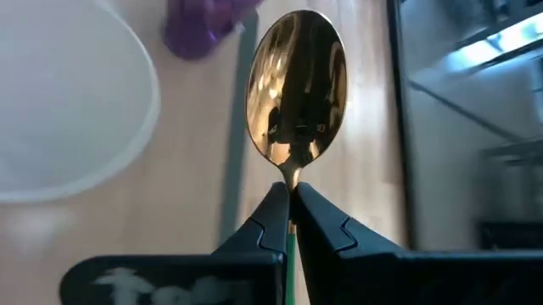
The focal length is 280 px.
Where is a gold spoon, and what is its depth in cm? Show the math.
Position in the image: (297, 85)
Edges: (246, 88), (343, 111)
Apparent span = √((343 - 246)² + (111 - 88)²) = 100 px
Actual span ≈ 3.7 cm
Depth = focal length · actual span / apparent span = 280 · 3.7 / 100 = 10.4 cm
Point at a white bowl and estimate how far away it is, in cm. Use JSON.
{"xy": [80, 96], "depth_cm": 24.1}
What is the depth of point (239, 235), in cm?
6.6
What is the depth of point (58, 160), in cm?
22.5
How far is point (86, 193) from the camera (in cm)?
23.2
